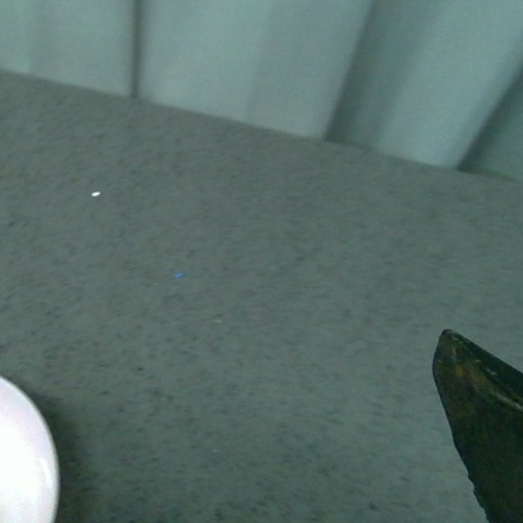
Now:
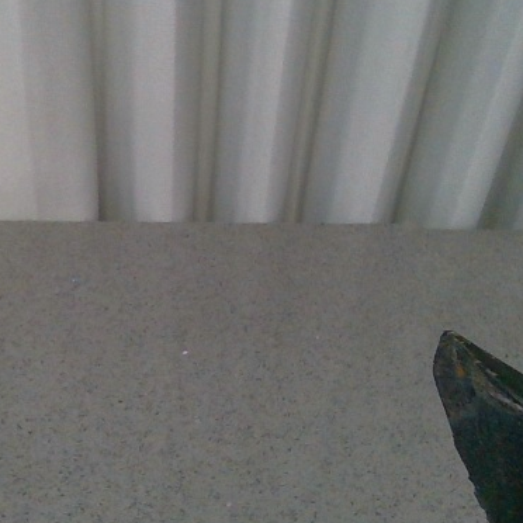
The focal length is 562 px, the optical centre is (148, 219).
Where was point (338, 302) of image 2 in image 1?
out of view
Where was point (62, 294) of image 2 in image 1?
[278, 270]
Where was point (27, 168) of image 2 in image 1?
[249, 49]
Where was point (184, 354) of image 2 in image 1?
hidden
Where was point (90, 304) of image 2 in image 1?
[320, 300]
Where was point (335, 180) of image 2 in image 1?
out of view
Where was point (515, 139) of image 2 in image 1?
out of view
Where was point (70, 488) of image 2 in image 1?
out of view
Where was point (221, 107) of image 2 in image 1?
out of view
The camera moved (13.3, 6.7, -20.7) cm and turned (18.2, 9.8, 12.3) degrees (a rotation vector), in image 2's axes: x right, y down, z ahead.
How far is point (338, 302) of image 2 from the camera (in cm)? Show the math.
In image 1: out of view, so can't triangulate
Depth by eye ~ 57.1 cm
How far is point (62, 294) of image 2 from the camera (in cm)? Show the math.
In image 1: (278, 270)
Lens distortion: small
Without the rotation = (278, 270) rotated by (-18.2, -9.8, -12.3) degrees = (214, 436)
Disparity in x = 214 - 62 = 152 px
Pixels from centre = 214 - 148 = 66 px
Depth = (focal length * move right - pixels from centre * move ahead) / disparity = (562 * 13.3 - 66 * (-20.7)) / 152 = (7474.6 - (-1366.2)) / 152 = 8840.8 / 152 = 58.2 cm
